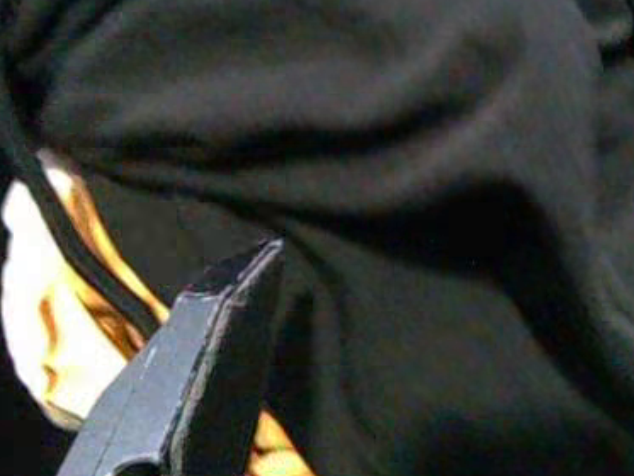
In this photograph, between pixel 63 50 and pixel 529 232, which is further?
pixel 63 50

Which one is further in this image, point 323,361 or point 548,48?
point 323,361

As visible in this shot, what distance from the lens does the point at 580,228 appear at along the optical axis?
11.9cm

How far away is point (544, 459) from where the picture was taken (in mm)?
120

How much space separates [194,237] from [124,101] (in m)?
0.032

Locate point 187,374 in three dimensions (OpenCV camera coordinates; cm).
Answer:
(-1.4, 1.5, 8.0)

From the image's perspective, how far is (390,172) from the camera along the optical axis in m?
0.128

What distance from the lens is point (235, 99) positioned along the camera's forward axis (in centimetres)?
13.6

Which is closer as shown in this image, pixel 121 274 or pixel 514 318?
pixel 514 318

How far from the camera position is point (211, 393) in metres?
0.082

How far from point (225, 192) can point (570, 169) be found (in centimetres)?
6.9

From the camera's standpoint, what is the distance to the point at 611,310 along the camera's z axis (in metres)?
0.119

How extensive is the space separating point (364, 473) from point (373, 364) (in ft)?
0.069

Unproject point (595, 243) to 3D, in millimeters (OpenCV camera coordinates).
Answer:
(51, 1, 122)

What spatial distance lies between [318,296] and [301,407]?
0.023m

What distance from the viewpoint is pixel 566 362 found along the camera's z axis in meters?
0.122

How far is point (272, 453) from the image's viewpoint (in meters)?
0.154

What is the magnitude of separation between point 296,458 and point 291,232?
0.158ft

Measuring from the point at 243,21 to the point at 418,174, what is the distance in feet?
0.148

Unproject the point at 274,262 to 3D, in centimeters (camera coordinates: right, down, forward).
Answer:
(-0.6, 0.4, 10.8)

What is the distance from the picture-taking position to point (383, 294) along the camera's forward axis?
0.456ft
